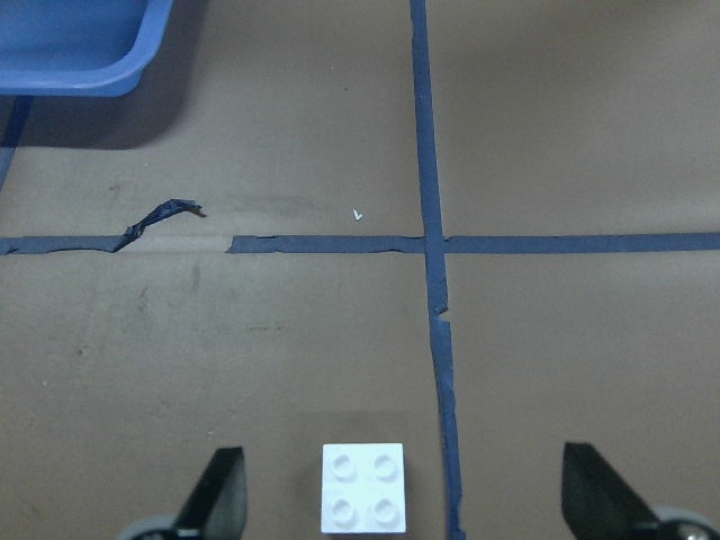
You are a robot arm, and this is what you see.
[request] How far into the scene is pixel <8, 350>, counting from the camera?
[reply] It's roughly 24.6 centimetres from the lens.
[request] what is distance of pixel <41, 361> to the camera
[reply] 24.4 centimetres or so.
[request] Between pixel <338, 500> and pixel <299, 224>, which is at greater depth?
[reply] pixel <299, 224>
[request] Tell me the distance from the camera to pixel <164, 378>.
[reply] Estimated at 24.0 centimetres.
[request] Could you work out the distance between pixel <41, 361> and pixel <338, 500>?
[reply] It comes to 15.6 centimetres.
